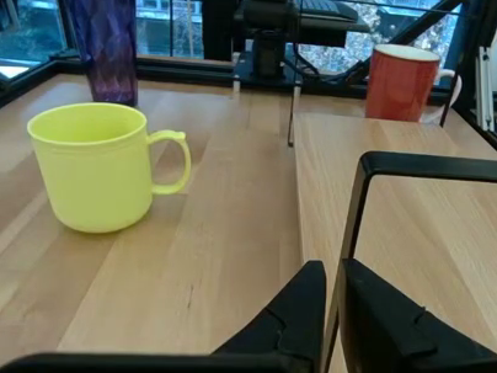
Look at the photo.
> Would you say the pale handle seen at (163, 190) is less than 56 centimetres from the gripper's fingertips? True or false?
true
